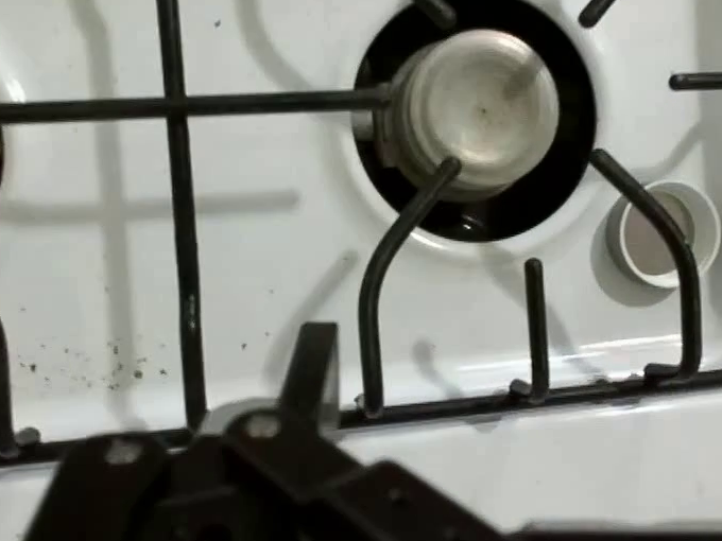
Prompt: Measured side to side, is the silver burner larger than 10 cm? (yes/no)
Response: no

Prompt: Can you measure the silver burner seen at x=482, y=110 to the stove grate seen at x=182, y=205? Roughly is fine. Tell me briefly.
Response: About 12 cm.

